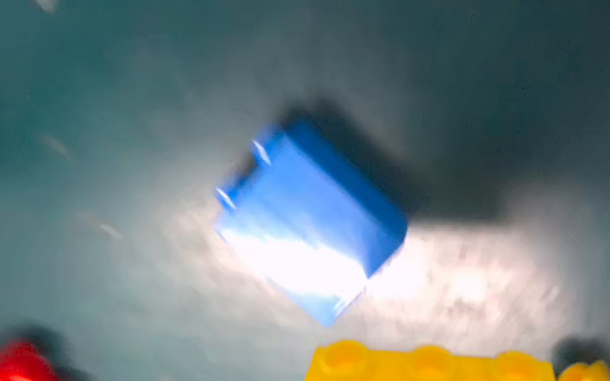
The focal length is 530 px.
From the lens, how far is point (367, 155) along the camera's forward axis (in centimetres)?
14.9

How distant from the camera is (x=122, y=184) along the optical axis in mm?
173

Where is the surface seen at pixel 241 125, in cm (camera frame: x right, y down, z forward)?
(-1.6, -1.7, 15.7)

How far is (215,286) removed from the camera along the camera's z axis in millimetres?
175

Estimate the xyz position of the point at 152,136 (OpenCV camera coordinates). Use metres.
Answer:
(-0.042, -0.015, 0.165)

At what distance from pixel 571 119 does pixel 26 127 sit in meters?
0.156

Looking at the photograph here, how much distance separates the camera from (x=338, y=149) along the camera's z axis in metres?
0.151

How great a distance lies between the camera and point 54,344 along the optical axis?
198mm

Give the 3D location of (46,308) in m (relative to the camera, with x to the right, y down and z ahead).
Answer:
(-0.082, 0.036, 0.194)

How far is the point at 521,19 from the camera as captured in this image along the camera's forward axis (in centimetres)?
12.8

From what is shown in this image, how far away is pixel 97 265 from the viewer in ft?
0.603

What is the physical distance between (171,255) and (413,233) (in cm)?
7.6

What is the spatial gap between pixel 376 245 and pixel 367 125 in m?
0.031

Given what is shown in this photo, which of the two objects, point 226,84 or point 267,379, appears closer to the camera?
point 226,84

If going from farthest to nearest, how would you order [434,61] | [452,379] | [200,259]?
[200,259] > [434,61] > [452,379]

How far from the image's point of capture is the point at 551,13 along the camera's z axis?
126 mm

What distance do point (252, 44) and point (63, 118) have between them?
6.1cm

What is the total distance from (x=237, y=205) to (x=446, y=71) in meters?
0.065

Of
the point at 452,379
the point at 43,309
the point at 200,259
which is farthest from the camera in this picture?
the point at 43,309

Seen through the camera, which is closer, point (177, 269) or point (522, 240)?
point (522, 240)

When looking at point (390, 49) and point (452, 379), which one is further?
point (390, 49)

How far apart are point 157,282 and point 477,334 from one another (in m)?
0.102

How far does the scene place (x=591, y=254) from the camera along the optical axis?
0.140m
